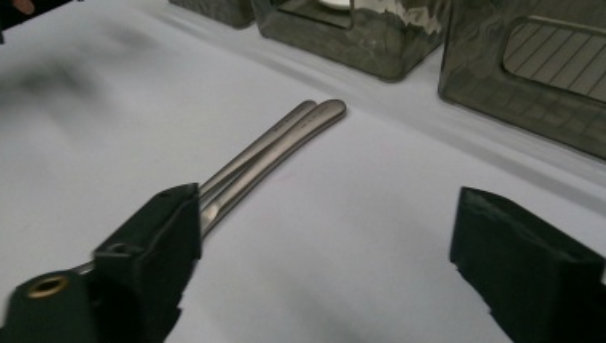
Prompt: When you look at this picture and think about how far things are from the camera, which would you say is nearer, the point at (x=484, y=145) or the point at (x=284, y=330)?
Response: the point at (x=284, y=330)

Prompt: Where along the depth axis is the point at (x=388, y=21), counting from the camera? A rough figure will do. Say it as you would aloud.
Response: two hundred thirteen millimetres

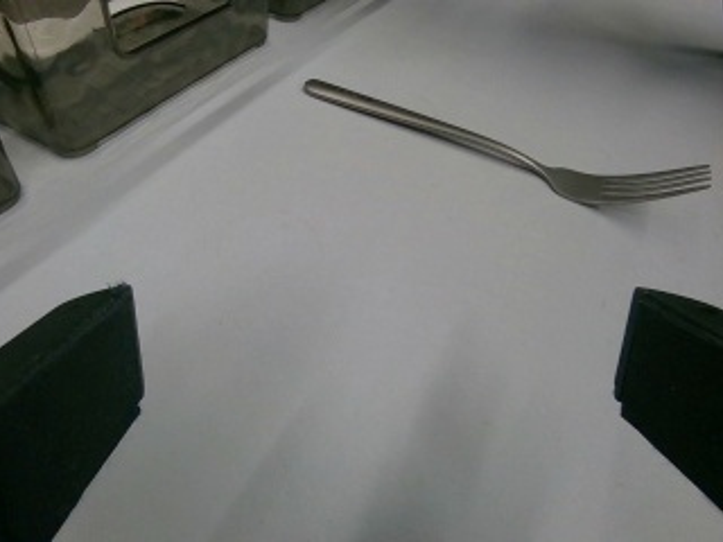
Prompt: When you look at this picture and think about how far things are from the camera, which would you say is nearer, the point at (x=181, y=53) or the point at (x=613, y=405)?
Response: the point at (x=613, y=405)

Prompt: Where along the depth axis is the point at (x=703, y=342), counting from the camera? A rough figure will do. Say it as you would aloud.
Response: seventy millimetres

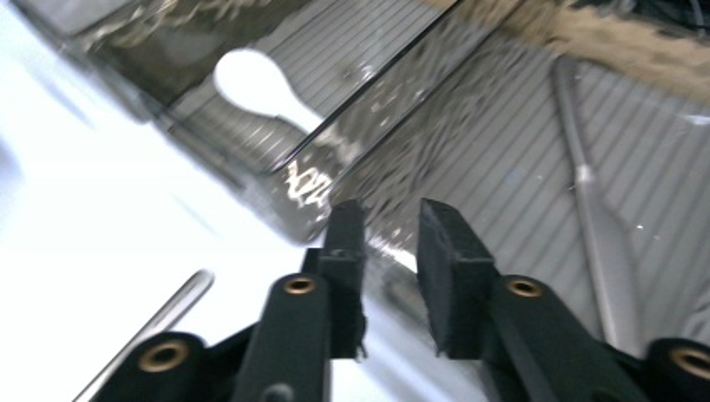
Prompt: When you look at this picture and think about how far things are from the camera, which would you say is nearer, the point at (x=225, y=247) or the point at (x=282, y=185)?
Response: the point at (x=282, y=185)

Prompt: Where along the depth axis is the point at (x=528, y=166), counting from the camera? A rough figure will do. Say it as you would aloud.
Response: two hundred twenty-seven millimetres

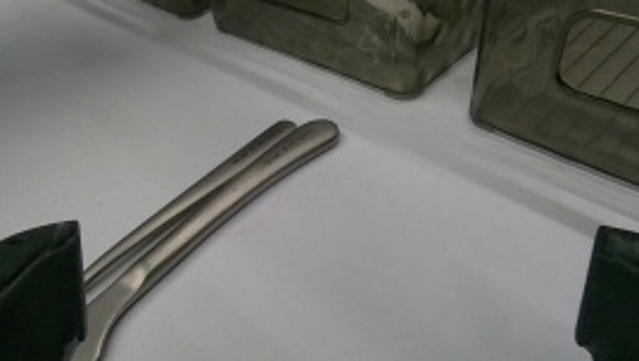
Prompt: When you look at this picture and think about how far things are from the camera, which would you say is nearer, the point at (x=271, y=24) or the point at (x=1, y=347)?
Response: the point at (x=1, y=347)

Prompt: Where along the depth axis is the point at (x=51, y=328), counting from the camera? A rough figure will do. Say it as you would aloud.
Response: seventy millimetres

